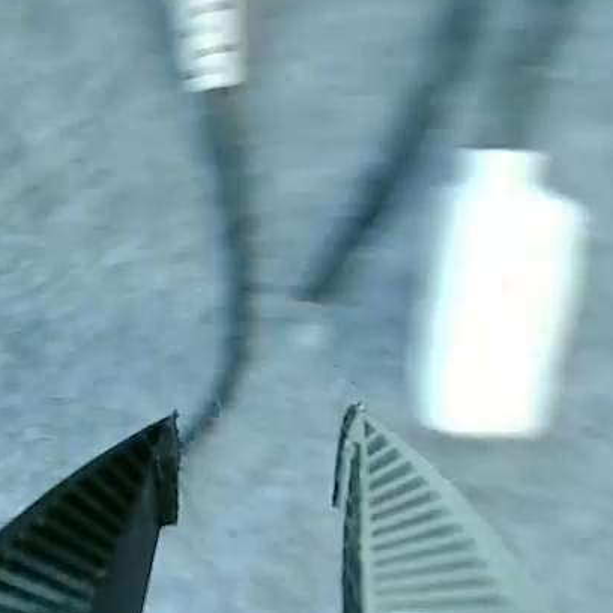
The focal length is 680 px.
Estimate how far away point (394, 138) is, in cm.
14.6
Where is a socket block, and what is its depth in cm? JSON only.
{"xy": [493, 293], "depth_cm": 15.1}
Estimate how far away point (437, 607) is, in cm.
8.3
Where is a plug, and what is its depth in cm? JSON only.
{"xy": [205, 30], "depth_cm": 14.0}
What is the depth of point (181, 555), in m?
0.19
